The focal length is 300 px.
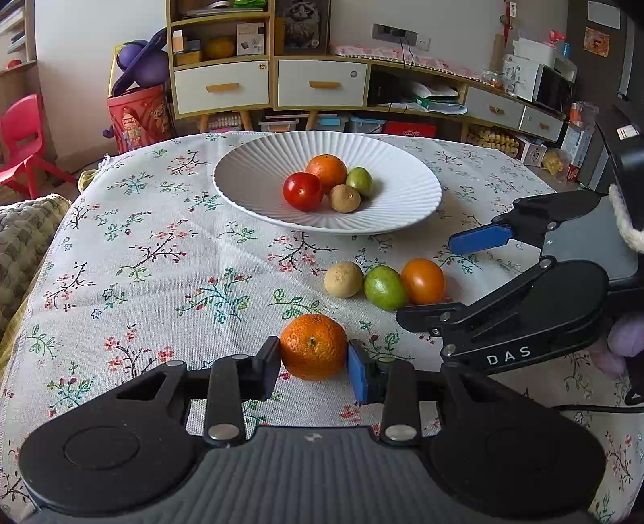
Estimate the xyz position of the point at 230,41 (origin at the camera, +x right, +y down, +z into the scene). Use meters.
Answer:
(-0.337, -0.953, 0.913)

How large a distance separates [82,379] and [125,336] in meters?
0.044

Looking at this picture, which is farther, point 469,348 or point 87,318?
point 87,318

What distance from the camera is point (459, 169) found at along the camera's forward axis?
0.407 meters

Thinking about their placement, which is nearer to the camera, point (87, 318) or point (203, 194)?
point (87, 318)

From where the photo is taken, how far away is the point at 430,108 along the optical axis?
45.25 inches

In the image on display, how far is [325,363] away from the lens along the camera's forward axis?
0.458ft

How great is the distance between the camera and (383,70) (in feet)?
3.540

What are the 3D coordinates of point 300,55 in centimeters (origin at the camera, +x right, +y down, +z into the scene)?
(-5.4, -90.6, 99.0)

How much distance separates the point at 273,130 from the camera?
3.734ft

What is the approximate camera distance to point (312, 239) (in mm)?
247

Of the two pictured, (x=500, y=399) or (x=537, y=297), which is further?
(x=537, y=297)

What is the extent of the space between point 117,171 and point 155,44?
915 mm

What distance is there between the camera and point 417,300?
19.8 centimetres

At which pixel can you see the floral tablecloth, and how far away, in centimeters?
[161, 282], 20.2 centimeters

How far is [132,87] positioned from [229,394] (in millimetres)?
1369

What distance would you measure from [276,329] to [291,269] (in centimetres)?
5.2

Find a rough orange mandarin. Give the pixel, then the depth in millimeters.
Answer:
[314,347], 140 millimeters

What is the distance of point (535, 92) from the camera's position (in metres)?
1.086
